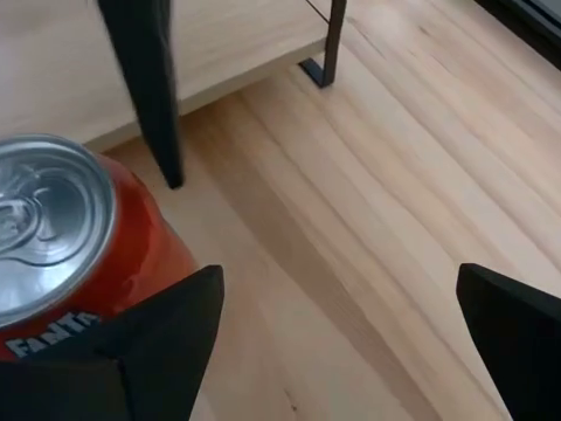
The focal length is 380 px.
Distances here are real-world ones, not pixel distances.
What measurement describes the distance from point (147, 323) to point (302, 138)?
0.670 feet

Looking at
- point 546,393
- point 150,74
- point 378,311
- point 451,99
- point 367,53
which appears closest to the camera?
point 546,393

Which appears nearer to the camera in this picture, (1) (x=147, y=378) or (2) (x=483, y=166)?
(1) (x=147, y=378)

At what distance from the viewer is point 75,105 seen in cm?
22.2

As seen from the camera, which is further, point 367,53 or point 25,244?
point 367,53

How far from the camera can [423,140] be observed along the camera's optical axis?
0.845 feet

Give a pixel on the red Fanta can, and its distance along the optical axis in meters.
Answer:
(21, 234), 0.106 meters

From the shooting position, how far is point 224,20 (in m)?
0.248

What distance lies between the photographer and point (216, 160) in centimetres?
25.3

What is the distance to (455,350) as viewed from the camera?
19.8 centimetres

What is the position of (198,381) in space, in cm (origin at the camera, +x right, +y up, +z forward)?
(-1.9, -4.1, 9.1)

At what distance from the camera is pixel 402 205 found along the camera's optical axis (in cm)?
23.7

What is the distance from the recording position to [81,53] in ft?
0.783

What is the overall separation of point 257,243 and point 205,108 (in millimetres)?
109

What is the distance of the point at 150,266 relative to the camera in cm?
11.9

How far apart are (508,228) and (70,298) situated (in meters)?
0.235

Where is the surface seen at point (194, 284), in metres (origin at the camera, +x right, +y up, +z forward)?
(-0.020, -0.018, 0.092)

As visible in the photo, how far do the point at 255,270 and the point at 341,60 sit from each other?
178mm
